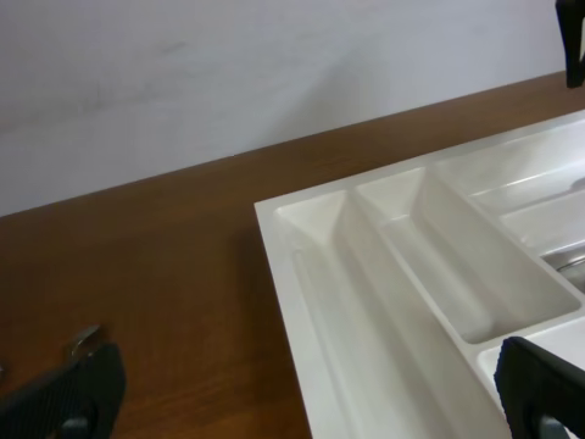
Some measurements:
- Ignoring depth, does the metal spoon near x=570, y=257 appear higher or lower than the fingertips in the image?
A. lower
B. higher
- B. higher
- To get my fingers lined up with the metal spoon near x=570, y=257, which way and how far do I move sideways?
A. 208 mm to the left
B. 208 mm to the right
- B. 208 mm to the right
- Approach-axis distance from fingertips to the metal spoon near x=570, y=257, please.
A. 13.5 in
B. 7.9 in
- B. 7.9 in
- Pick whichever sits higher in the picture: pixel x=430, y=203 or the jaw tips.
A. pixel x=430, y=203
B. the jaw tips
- A. pixel x=430, y=203
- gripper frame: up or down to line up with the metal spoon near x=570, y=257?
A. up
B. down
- B. down
